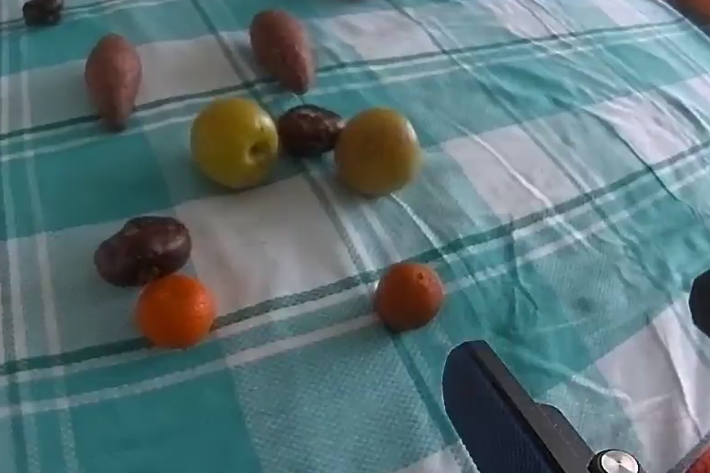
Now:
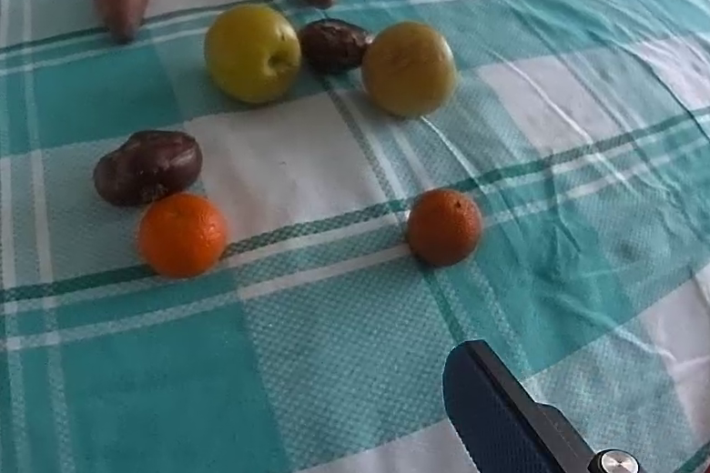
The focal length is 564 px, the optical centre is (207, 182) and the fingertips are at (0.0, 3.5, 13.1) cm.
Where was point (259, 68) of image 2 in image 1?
[241, 158]
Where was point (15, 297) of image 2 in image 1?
[26, 367]
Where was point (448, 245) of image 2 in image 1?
[412, 312]
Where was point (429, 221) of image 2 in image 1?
[394, 292]
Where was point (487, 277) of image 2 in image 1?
[450, 338]
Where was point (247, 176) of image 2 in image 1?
[232, 258]
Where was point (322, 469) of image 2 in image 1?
out of view
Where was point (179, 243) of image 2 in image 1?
[173, 318]
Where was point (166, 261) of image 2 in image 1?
[161, 334]
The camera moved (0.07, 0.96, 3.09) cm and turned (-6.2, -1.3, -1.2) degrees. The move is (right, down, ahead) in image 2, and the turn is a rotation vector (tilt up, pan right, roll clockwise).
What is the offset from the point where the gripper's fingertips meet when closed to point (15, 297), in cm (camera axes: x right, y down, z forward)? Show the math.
In image 1: (26, 367)
Lens distortion: too large to triangulate
Depth by eye ≈ 22.4 cm
Right of the camera ≈ -8.1 cm
Down from the camera ≈ 4.9 cm
Offset = (right, down, depth) − fingertips = (-8.1, 4.9, 22.4) − (0.0, 3.5, 13.1) = (-8.1, 1.4, 9.3) cm
If I closed now, would that point be between the fingertips? no
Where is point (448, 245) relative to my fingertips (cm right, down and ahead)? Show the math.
In image 1: (412, 312)
Lens distortion: significant, but it mostly cancels in the depth
With the camera's turn undone = (412, 312) rotated by (6.2, 1.3, 1.2) degrees = (420, 254)
Disparity in x = 420 − 448 = -28 px
Pixels from centre = 420 − 207 = 213 px
Depth = (focal length × move right − pixels from centre × move ahead) ÷ disparity = (564 × 0.07 − 213 × 3.09) ÷ (-28) = (39.48 − 658.17) ÷ (-28) = -618.69 ÷ (-28) = 22.1 cm
Right of the camera ≈ 10.1 cm
Down from the camera ≈ 2.7 cm
Offset = (right, down, depth) − fingertips = (10.1, 2.7, 22.1) − (0.0, 3.5, 13.1) = (10.1, -0.8, 9.0) cm
If I closed now, would that point be between the fingertips? no
